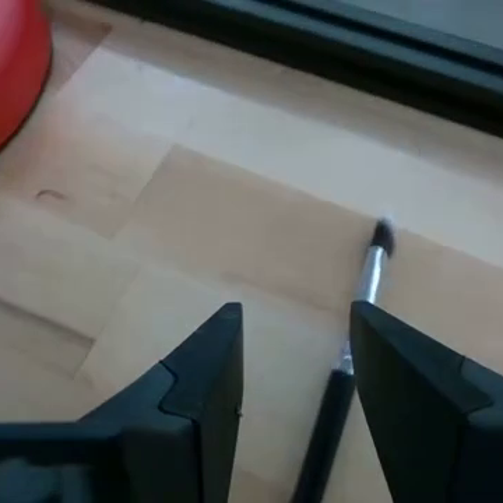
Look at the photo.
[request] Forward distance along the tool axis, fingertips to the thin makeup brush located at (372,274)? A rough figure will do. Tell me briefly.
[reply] 4 cm in the pointing direction.
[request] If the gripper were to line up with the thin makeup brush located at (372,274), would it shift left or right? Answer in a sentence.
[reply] The answer is right.
